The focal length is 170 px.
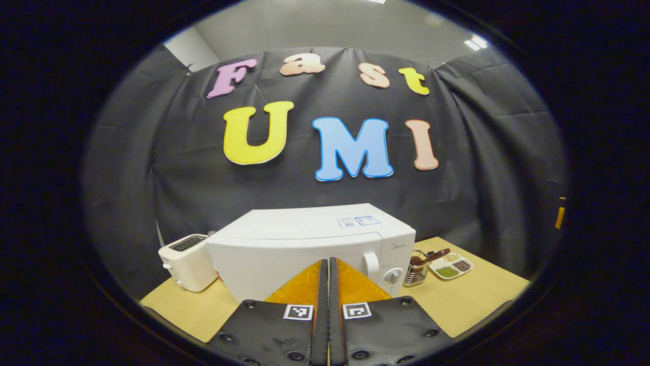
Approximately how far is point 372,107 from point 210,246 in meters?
0.900

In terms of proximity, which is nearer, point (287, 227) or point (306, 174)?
point (287, 227)

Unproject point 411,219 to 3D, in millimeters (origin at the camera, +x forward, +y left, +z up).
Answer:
(698, -420, -187)

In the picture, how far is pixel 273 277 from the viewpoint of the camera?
250 mm

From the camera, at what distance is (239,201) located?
628mm

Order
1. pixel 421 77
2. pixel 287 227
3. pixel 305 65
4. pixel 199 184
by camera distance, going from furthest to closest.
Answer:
1. pixel 421 77
2. pixel 305 65
3. pixel 199 184
4. pixel 287 227

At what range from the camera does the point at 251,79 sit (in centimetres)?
65.4

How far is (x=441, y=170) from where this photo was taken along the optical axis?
2.379ft

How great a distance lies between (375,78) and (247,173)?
3.043ft

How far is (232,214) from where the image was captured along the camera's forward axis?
62.0 centimetres

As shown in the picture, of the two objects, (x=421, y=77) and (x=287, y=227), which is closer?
(x=287, y=227)

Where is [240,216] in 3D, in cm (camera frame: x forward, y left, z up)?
(62.7, 36.4, -15.1)

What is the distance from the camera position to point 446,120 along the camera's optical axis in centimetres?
76.3

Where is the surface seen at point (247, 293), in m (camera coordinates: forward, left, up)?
(0.256, 0.173, -0.273)

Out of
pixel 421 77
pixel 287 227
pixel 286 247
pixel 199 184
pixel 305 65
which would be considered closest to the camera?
pixel 286 247

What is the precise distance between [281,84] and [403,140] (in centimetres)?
71.6

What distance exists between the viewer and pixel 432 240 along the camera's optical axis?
2.078 ft

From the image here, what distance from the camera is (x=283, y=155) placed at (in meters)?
0.660

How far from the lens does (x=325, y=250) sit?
252 mm

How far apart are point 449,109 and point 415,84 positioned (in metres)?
0.311

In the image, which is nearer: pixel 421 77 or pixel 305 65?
pixel 305 65

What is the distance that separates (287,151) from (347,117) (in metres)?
0.338

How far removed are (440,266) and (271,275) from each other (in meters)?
0.554
